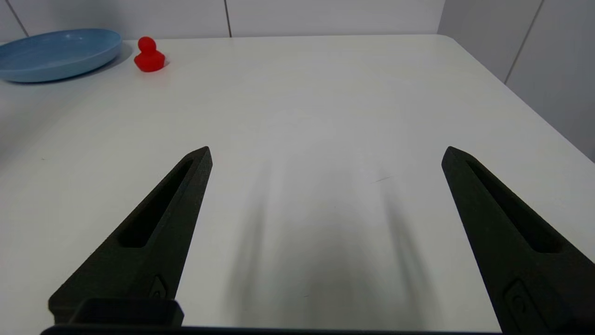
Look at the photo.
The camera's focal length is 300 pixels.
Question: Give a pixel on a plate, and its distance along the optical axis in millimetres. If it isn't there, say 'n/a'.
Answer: (56, 53), 505 millimeters

